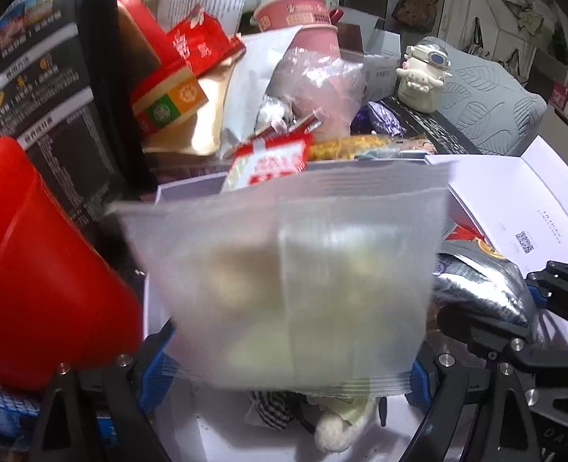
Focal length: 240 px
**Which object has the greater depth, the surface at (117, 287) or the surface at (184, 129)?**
surface at (184, 129)

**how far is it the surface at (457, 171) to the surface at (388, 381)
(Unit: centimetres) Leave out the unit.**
19.2

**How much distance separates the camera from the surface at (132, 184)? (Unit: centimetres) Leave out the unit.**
16.0

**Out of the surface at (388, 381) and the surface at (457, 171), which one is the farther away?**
surface at (457, 171)

